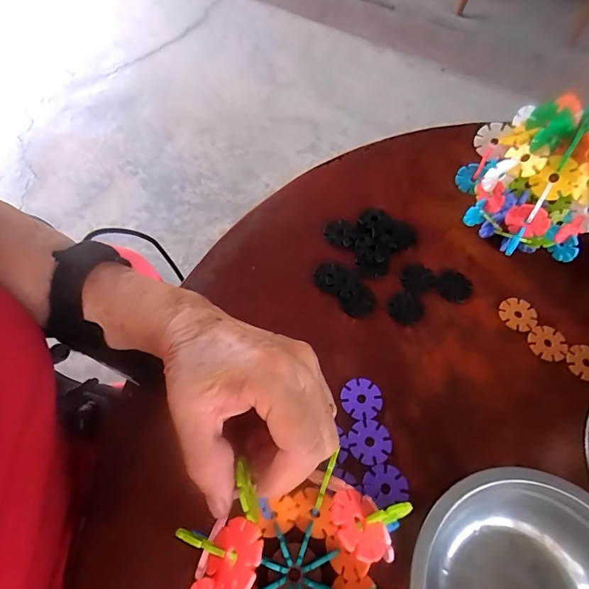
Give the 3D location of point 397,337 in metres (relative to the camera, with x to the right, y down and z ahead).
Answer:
(0.087, 0.036, 0.346)

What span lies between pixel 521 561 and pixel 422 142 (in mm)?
405

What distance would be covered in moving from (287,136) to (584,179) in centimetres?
105.7

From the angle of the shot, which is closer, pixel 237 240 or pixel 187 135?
pixel 237 240

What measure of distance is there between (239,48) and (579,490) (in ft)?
4.913

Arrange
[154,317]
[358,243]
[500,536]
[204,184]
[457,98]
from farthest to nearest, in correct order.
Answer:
[457,98] → [204,184] → [358,243] → [500,536] → [154,317]

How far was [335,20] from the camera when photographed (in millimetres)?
1445

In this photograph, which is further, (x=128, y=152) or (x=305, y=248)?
(x=128, y=152)

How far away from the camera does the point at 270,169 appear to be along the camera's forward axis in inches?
46.82

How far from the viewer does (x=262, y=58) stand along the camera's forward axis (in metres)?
1.346

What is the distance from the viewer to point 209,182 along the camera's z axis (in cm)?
114.6

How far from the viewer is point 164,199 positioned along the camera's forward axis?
1.115 m

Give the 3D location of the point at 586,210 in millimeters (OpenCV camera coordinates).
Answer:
(224, -64, 314)

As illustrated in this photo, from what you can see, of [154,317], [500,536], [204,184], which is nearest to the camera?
[154,317]

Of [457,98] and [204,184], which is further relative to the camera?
[457,98]

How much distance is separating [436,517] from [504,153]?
278mm

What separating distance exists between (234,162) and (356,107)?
0.441 meters

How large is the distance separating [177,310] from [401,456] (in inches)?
7.57

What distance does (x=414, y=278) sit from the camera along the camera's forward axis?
37.0cm

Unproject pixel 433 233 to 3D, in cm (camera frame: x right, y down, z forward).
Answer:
(13.4, -5.9, 39.7)

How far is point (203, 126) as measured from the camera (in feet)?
4.001

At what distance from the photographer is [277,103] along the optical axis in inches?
50.42

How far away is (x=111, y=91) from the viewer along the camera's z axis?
125.7 cm
